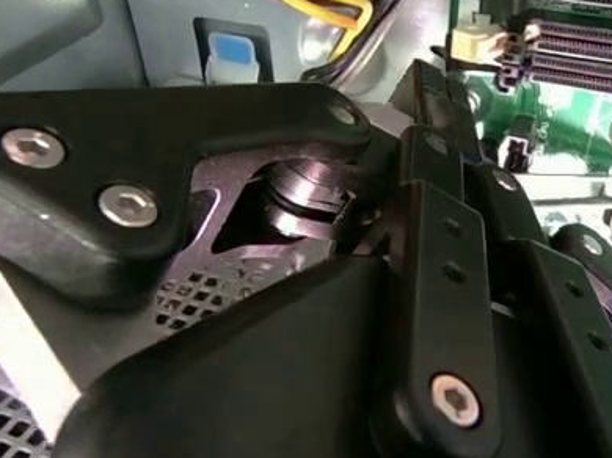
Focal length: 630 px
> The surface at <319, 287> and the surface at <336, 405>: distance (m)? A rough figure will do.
Just about 0.02 m.
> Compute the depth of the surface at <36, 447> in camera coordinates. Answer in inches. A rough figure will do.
Roughly 4 in.
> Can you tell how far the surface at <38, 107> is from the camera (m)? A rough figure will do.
0.09 m from the camera.
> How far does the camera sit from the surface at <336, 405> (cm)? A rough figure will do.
It's about 7 cm away.
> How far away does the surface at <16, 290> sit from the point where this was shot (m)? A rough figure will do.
The camera is 0.08 m from the surface at <16, 290>.
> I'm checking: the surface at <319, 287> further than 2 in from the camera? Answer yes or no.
Yes.
